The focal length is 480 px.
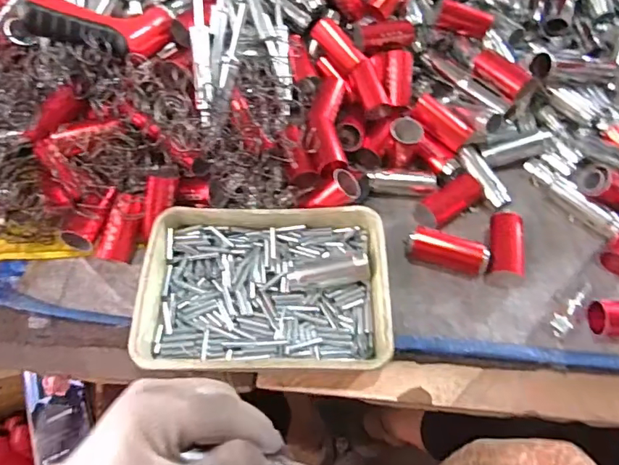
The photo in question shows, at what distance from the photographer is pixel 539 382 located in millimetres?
409

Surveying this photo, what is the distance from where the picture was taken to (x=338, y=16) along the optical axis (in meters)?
0.522

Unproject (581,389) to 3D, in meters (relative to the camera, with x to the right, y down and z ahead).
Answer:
(0.219, 0.122, 0.407)

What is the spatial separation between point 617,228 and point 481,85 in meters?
0.186

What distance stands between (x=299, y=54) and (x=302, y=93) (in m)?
0.045

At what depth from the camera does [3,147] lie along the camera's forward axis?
47.8 centimetres

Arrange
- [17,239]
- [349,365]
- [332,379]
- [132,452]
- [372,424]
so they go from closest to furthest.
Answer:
[132,452]
[349,365]
[332,379]
[17,239]
[372,424]

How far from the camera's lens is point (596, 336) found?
16.52 inches

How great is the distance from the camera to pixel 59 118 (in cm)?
44.3

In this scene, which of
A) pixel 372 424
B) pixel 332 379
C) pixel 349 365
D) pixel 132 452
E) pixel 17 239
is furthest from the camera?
pixel 372 424

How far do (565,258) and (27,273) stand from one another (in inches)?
19.56

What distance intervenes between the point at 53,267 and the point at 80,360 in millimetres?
94

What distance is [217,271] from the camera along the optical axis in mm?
436

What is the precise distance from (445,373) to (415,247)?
10.7 cm

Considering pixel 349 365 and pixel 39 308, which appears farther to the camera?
pixel 39 308

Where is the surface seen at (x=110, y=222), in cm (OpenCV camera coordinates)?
(-18.0, -1.2, 43.4)

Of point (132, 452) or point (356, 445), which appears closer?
point (132, 452)

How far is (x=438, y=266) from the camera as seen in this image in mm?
451

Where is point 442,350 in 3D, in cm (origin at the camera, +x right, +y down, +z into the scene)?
(10.9, 9.3, 41.0)

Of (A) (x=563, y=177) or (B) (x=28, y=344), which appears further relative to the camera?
(A) (x=563, y=177)

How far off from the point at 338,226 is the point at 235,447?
229 mm

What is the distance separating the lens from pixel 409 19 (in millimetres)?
519

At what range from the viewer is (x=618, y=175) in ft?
1.445
